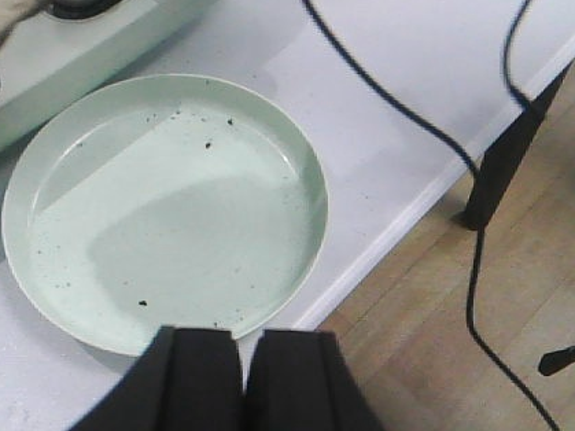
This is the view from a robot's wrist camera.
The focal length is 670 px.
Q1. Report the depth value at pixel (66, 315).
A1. 36.0 centimetres

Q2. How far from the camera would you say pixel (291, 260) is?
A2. 38.3 centimetres

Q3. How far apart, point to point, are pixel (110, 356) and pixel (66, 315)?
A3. 3.3 centimetres

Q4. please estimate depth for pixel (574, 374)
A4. 117.2 centimetres

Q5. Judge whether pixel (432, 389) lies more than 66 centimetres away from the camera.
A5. Yep

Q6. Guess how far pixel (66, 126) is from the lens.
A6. 40.6 centimetres

